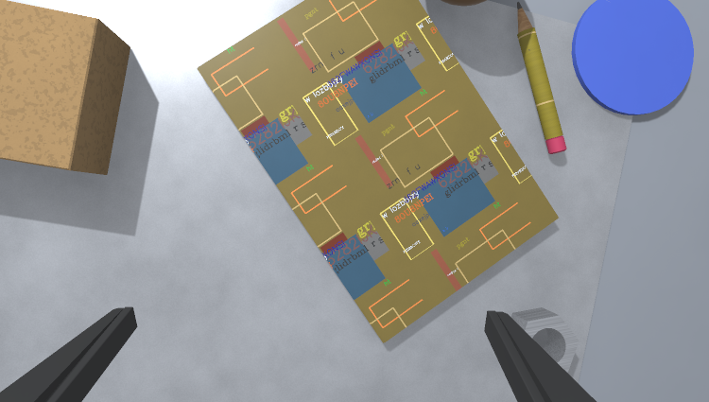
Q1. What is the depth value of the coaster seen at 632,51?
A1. The depth is 0.303 meters.

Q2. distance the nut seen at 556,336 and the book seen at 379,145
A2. It comes to 0.180 meters.

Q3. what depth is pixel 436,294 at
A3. Depth: 0.279 meters.

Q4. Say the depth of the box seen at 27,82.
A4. 0.215 meters, roughly.

